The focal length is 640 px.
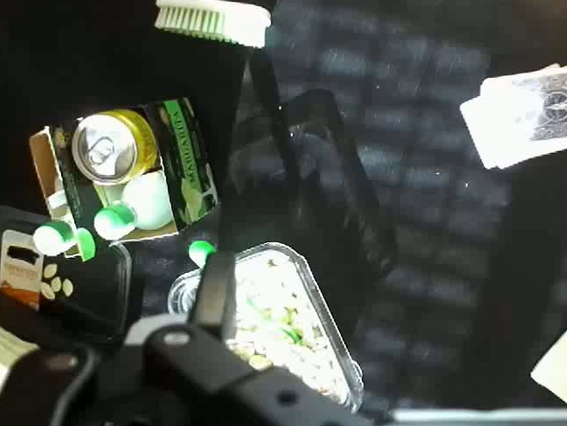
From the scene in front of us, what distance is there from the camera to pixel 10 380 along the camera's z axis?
0.340 ft

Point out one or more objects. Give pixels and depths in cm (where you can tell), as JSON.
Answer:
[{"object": "clear tub", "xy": [330, 327]}, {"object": "can", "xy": [106, 148], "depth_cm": 49.8}]

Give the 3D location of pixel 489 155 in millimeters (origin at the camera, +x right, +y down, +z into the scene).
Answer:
(188, -53, 580)

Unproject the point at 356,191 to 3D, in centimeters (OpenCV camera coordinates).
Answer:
(7.0, -2.1, 61.6)

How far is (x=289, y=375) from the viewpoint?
0.321 ft

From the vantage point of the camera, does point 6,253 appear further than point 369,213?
Yes

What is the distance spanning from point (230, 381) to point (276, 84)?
532 mm

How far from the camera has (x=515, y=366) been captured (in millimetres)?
621

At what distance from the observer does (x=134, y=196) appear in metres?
0.524

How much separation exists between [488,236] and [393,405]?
0.203 metres

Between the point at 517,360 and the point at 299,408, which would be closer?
the point at 299,408

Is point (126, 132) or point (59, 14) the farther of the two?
point (59, 14)

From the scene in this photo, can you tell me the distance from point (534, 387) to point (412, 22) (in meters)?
0.366

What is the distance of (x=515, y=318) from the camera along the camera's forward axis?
610 mm

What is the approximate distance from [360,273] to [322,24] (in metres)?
0.242

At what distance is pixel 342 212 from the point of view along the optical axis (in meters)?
0.624

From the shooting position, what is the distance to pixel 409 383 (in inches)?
25.62

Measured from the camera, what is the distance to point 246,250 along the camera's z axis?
2.051 feet
